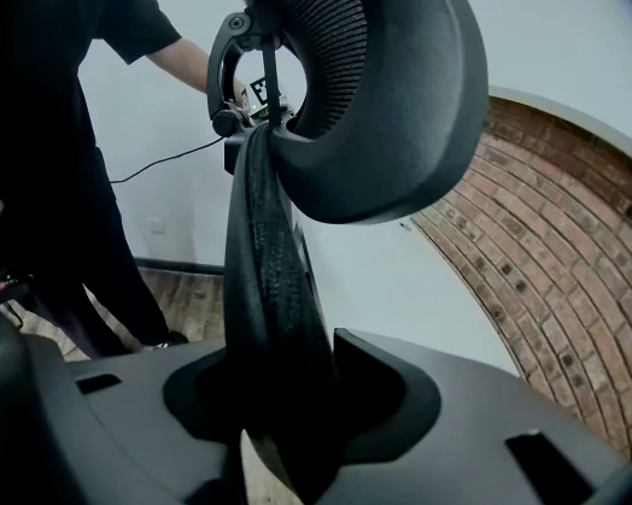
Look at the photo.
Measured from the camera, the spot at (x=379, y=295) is 0.433 m away.
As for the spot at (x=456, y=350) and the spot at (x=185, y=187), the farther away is the spot at (x=185, y=187).
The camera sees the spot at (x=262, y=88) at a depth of 0.270 m.
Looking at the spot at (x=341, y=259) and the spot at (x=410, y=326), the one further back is the spot at (x=341, y=259).
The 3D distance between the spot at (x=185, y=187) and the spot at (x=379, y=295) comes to 0.929 m.
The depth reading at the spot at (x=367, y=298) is 0.415 m.
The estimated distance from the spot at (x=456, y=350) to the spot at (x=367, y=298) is 0.270 m.
